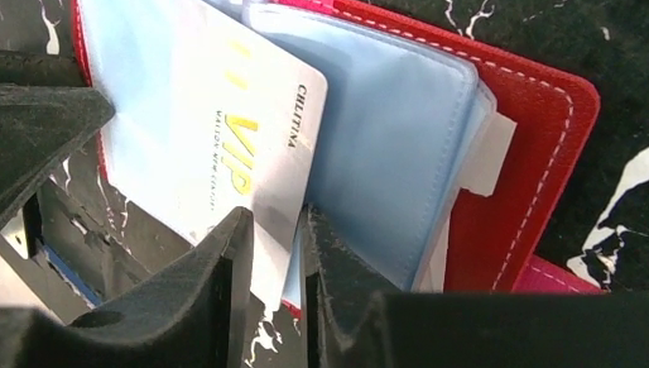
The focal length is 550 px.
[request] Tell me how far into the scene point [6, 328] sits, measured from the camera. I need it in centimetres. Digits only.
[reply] 3.2
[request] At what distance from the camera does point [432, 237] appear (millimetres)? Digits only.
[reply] 126
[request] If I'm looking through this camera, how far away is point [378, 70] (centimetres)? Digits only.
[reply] 11.6
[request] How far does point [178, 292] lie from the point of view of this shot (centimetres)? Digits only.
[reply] 8.5
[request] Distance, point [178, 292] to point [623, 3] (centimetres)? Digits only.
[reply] 8.7
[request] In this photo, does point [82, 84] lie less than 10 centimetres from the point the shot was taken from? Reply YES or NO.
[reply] NO
